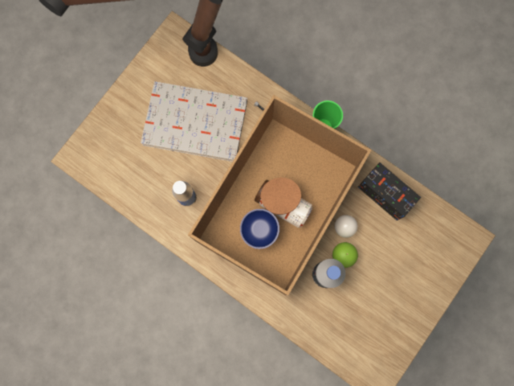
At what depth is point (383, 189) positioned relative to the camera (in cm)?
140.2

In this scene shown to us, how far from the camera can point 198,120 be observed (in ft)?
4.89

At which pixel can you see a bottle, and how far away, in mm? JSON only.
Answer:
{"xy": [184, 193], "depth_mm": 1352}

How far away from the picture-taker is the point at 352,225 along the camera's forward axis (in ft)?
4.64

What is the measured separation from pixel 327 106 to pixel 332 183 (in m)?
0.20

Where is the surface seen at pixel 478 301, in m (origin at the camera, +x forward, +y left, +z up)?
(2.186, -0.834, -0.410)

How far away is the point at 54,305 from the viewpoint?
2.19 m

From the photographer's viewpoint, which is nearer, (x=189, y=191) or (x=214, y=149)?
(x=189, y=191)

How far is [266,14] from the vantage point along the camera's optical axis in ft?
7.80

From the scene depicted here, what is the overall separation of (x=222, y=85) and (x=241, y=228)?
39.7cm

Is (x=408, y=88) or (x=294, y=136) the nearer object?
(x=294, y=136)

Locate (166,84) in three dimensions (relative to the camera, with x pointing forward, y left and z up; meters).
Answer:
(1.507, 0.235, 0.283)

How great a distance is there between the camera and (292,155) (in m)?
1.50

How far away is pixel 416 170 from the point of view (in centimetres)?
227.0

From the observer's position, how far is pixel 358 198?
1.48 m

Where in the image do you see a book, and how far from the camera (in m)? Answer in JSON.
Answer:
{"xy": [194, 121], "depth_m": 1.491}

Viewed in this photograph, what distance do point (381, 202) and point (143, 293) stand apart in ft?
3.66

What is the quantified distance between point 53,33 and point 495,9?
5.952 ft

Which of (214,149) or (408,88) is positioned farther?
(408,88)
